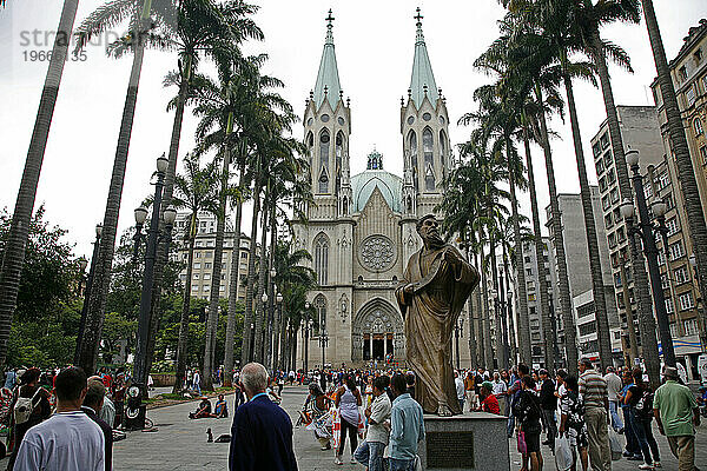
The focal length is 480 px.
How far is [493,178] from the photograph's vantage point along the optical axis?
3334cm

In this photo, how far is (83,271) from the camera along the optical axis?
1786 cm

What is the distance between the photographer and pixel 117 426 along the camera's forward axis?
1237 cm

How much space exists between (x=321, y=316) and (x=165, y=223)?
45.0 metres

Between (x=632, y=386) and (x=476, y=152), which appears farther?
(x=476, y=152)

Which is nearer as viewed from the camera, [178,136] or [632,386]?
[632,386]

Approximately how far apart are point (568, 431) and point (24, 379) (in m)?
8.44

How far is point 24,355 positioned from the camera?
26.7m

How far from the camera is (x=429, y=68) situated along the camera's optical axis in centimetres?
6862

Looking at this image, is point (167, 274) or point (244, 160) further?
point (167, 274)

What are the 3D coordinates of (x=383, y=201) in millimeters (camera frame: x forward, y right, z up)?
(63219, 3959, 4425)

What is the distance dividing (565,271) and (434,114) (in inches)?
1863

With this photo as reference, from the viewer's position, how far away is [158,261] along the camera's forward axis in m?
18.8

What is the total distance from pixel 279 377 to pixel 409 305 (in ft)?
87.1

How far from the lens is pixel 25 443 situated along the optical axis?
8.39 feet

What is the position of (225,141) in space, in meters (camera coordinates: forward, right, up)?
(24.58, -6.55, 4.80)

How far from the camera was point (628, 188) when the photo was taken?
50.5 feet

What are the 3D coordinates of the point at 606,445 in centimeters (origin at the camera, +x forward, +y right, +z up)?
(677, 356, -297)

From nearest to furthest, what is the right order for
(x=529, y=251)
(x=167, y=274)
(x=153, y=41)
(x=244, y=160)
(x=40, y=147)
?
(x=40, y=147) < (x=153, y=41) < (x=244, y=160) < (x=167, y=274) < (x=529, y=251)

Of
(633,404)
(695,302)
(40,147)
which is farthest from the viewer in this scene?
(695,302)

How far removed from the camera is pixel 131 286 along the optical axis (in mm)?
43812

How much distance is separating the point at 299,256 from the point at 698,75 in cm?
3236

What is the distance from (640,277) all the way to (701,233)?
3.25 meters
